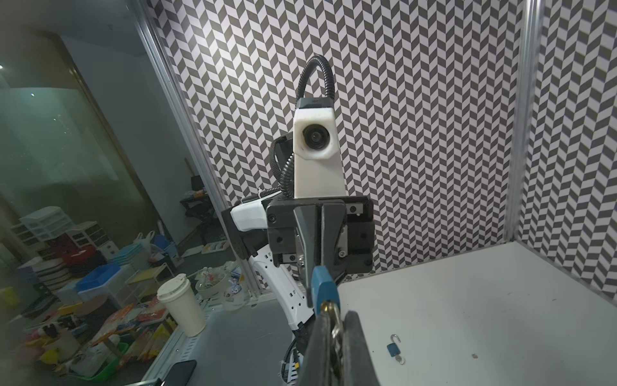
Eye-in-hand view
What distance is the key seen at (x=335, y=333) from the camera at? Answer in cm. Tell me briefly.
That's 8 cm.

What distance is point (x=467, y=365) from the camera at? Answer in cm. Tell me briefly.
That's 48 cm.

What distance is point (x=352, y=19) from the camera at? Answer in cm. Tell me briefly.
That's 56 cm.

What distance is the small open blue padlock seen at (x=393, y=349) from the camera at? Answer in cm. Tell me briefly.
That's 55 cm.

